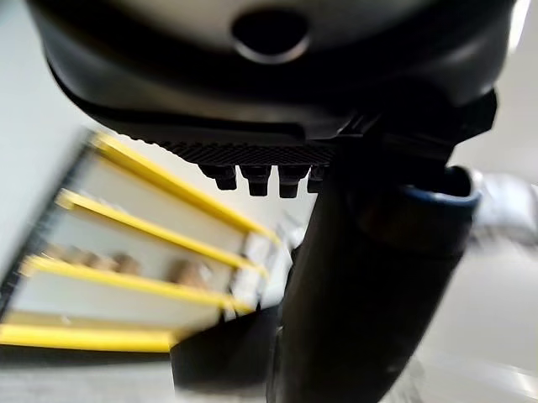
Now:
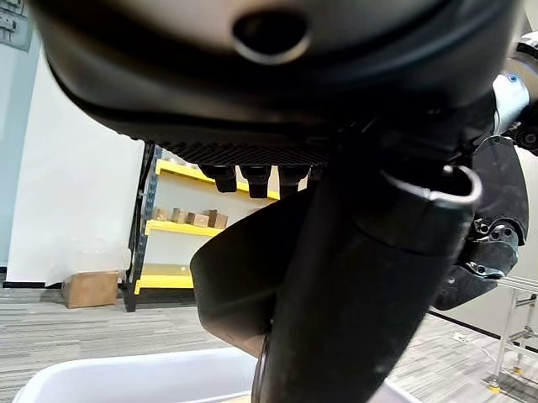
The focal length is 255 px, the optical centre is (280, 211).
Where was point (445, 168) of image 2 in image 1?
on the gripper
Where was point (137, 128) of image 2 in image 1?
on the gripper
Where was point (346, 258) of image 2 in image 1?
on the gripper
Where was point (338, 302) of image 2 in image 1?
on the gripper
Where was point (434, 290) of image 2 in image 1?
on the gripper
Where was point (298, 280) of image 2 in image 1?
on the gripper
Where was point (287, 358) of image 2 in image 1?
on the gripper
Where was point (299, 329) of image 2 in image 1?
on the gripper
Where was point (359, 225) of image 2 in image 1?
on the gripper
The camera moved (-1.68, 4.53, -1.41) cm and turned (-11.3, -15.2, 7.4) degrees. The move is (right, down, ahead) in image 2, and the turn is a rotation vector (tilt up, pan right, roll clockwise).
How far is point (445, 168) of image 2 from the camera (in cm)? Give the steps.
Same point in image 1: it moves with the camera, so can't triangulate
Estimated depth ≈ 6.3 cm
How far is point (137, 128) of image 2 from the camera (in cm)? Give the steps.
Same point in image 1: it moves with the camera, so can't triangulate
Estimated depth ≈ 6.0 cm
